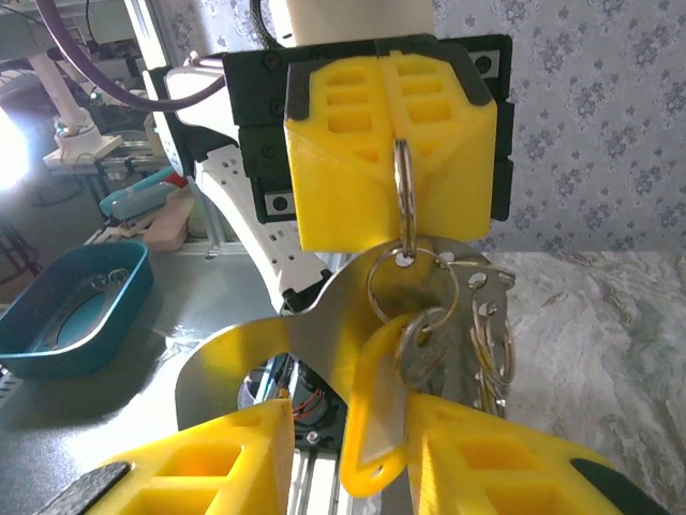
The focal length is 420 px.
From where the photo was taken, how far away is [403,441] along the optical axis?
0.090 meters

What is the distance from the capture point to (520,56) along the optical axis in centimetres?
56.5

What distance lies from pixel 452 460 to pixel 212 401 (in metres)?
0.049

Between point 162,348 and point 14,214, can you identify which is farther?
point 14,214

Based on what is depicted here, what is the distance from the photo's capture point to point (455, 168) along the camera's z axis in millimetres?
88

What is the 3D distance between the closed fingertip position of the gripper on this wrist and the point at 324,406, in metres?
0.412

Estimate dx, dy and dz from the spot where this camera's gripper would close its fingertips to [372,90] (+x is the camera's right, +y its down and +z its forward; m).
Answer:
(0.006, -0.078, 0.014)

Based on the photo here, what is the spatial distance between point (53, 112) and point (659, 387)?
4.680 feet

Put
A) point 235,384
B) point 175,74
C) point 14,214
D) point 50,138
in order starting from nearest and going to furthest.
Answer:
point 235,384 < point 175,74 < point 50,138 < point 14,214

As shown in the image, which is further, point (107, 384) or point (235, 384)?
point (107, 384)

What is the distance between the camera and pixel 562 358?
514 mm

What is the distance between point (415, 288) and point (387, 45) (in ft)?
0.267

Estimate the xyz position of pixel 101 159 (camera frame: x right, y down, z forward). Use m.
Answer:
(-0.674, -0.273, 1.150)

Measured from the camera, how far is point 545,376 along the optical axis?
497mm

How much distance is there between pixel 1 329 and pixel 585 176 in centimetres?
89.5

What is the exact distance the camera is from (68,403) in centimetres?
53.2

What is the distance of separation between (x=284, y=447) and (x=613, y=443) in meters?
0.471

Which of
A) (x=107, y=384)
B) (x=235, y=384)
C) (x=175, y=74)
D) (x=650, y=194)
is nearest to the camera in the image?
(x=235, y=384)

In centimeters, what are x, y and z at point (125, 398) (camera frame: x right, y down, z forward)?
(-27.9, 17.9, 52.9)

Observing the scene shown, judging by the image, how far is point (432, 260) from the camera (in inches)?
3.34

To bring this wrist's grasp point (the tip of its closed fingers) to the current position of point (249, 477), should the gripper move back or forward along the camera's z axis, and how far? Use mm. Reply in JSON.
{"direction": "back", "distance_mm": 32}

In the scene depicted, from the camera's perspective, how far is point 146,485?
0.059 m

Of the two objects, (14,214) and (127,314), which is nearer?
(127,314)

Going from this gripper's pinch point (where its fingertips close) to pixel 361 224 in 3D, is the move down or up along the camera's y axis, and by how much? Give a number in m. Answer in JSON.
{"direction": "up", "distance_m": 0.043}

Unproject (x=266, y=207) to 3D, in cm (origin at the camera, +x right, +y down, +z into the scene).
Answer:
(-3.2, -2.0, 17.0)

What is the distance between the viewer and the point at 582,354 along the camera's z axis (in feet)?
1.690

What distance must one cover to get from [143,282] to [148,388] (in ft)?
0.638
